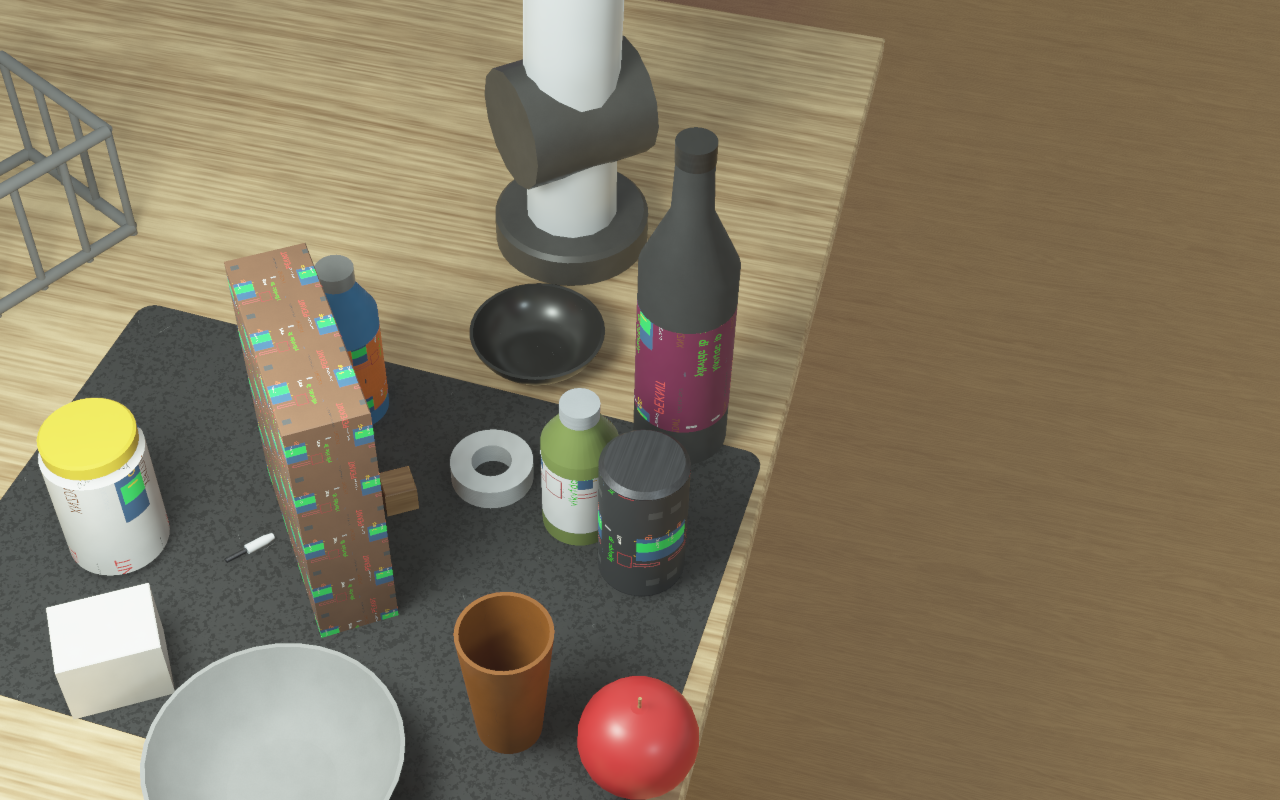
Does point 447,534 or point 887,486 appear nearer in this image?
point 447,534

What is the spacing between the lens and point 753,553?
2161 mm

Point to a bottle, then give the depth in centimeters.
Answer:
[573, 467], 126.7 centimeters

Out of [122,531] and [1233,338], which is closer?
[122,531]

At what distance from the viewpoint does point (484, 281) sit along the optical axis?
153.1 centimetres

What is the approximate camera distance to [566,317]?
4.869 ft

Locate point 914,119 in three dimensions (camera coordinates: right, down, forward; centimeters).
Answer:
(43.6, -44.5, 275.1)

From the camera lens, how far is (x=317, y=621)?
1.267m

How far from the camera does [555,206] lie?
58.92 inches

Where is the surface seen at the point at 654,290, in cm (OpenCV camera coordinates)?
(1.1, -8.0, 126.2)

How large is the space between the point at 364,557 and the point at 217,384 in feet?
0.965

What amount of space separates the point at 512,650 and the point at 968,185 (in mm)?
1639

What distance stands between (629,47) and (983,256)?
1211 mm

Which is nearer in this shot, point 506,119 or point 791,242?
point 506,119

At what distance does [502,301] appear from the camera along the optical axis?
147.8cm

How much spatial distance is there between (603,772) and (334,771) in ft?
0.629

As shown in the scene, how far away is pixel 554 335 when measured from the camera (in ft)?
4.858

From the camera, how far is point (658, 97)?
1.713 m

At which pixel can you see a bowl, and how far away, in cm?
[537, 333], 148.2 cm
